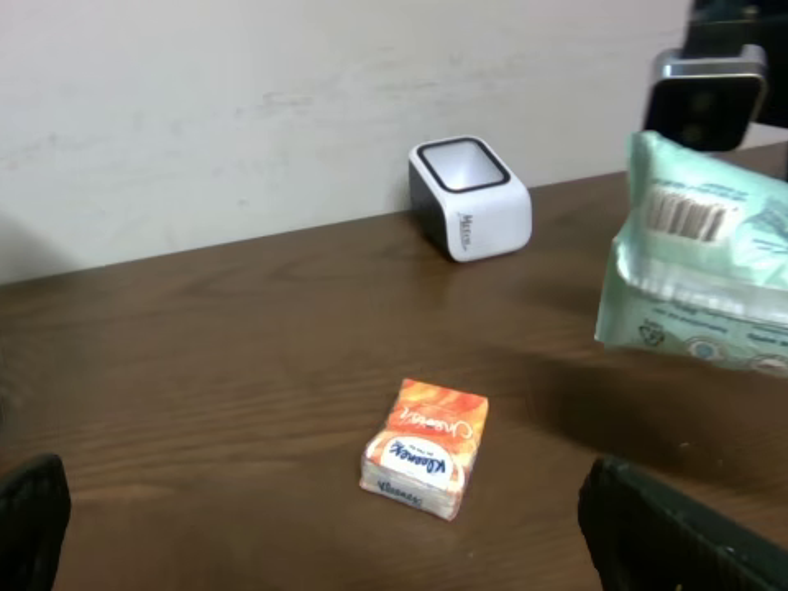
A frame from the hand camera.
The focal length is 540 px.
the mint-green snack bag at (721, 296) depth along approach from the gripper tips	9 centimeters
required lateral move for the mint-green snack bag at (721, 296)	right
